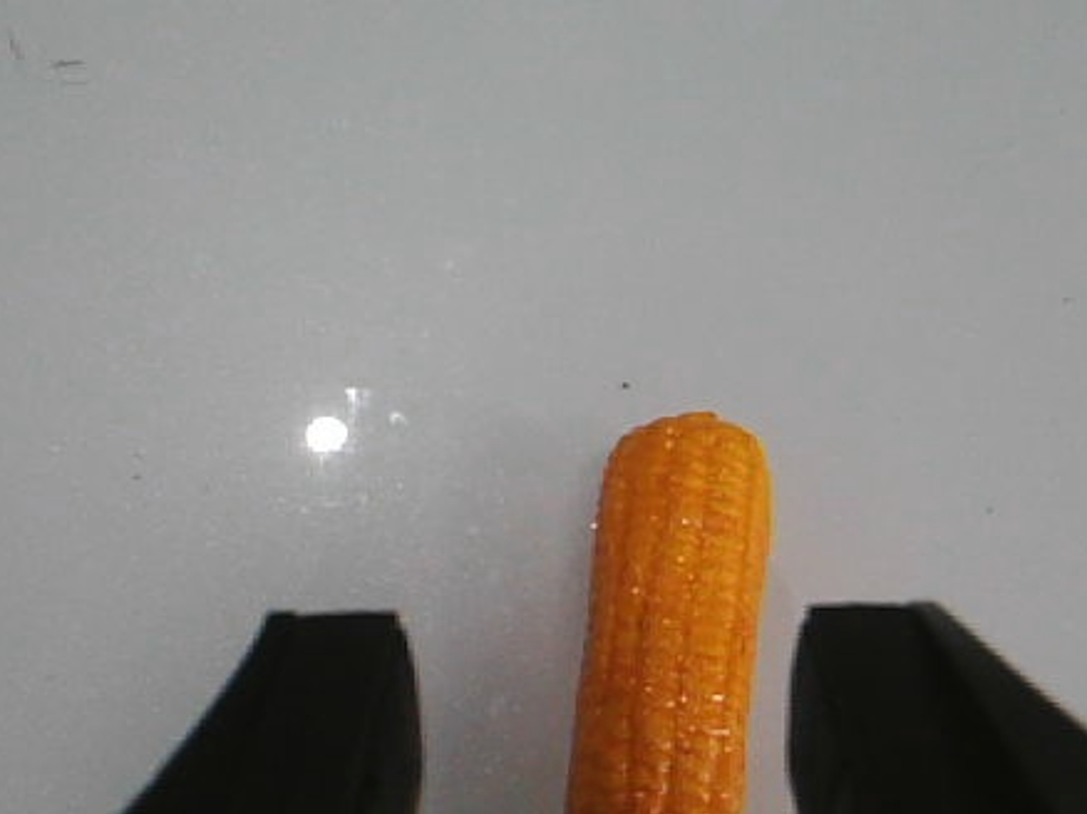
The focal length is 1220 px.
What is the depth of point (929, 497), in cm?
34.7
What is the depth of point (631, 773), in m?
0.261
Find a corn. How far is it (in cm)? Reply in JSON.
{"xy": [686, 497], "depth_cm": 29.5}
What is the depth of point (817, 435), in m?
0.358
